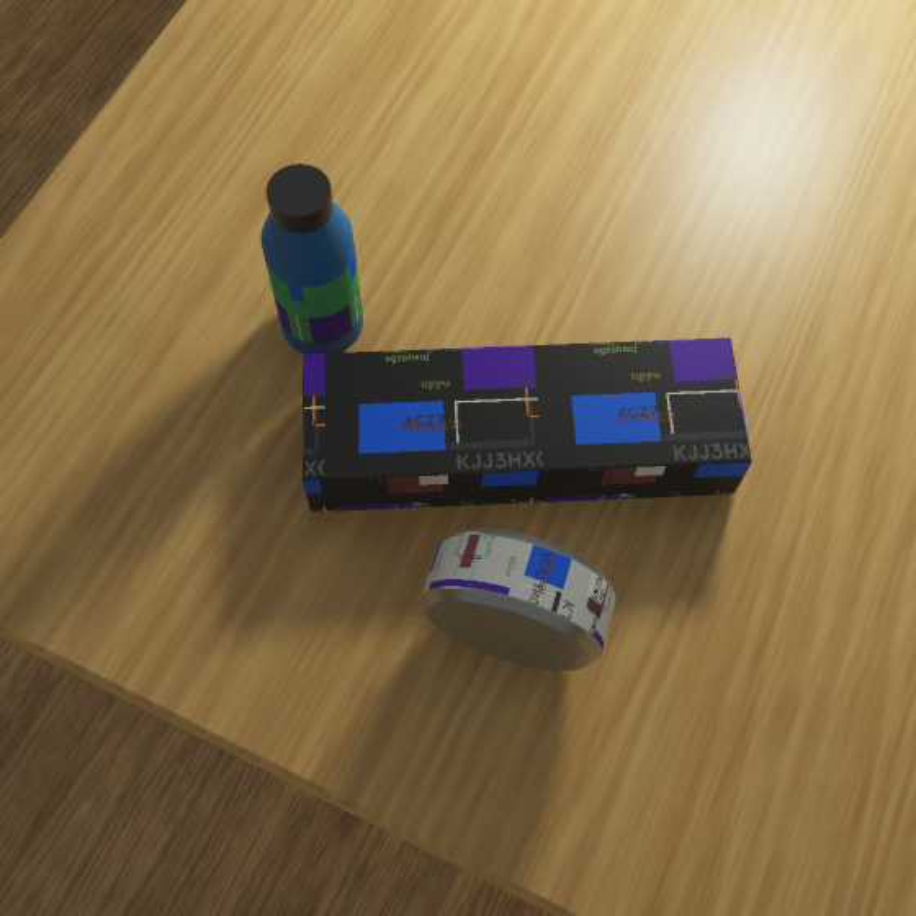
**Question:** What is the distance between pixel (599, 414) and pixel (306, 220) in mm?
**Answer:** 169 millimeters.

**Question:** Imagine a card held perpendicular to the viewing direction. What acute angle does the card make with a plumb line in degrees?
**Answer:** 65°.

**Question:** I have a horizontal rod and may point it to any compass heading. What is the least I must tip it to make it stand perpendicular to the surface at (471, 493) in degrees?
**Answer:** 0°.

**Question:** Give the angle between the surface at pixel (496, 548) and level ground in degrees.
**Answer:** 19°.

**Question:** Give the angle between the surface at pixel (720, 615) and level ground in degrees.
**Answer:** 0°.

